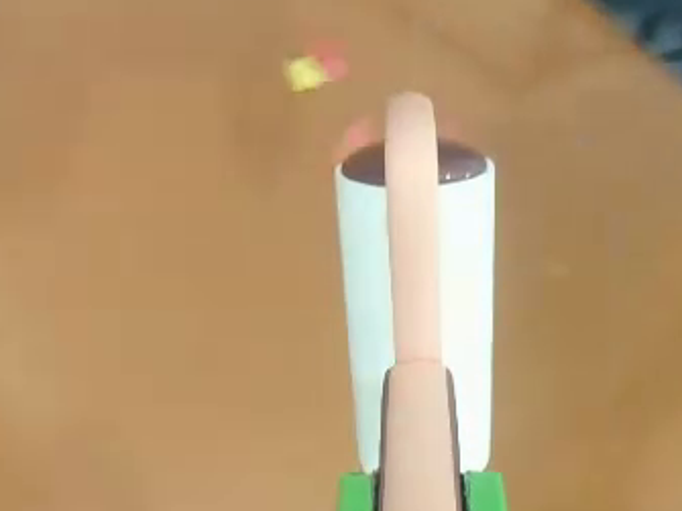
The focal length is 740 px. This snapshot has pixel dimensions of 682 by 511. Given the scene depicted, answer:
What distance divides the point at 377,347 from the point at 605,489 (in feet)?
1.886

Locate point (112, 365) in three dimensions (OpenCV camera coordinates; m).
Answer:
(-0.133, 0.061, 0.411)

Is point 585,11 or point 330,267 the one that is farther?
point 585,11

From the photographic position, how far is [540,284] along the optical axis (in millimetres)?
574

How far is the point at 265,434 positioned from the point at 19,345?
0.170 meters

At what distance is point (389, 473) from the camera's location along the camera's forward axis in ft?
0.443

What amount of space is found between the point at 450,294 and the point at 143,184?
269 mm

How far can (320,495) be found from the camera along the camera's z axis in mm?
497

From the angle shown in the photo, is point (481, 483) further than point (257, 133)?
No

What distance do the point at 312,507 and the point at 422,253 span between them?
378 mm

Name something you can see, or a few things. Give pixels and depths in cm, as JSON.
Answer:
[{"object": "lint roller", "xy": [459, 288], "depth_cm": 18.4}, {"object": "table", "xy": [70, 271], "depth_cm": 39.2}]

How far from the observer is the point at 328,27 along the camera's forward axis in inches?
17.69

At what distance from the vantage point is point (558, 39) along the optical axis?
1.806ft

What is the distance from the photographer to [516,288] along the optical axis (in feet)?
1.841

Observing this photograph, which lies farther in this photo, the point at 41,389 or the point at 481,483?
the point at 41,389

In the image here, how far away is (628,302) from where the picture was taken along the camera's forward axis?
2.095ft

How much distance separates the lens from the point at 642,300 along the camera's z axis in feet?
2.131

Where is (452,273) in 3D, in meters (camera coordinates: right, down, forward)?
(0.028, 0.004, 0.181)
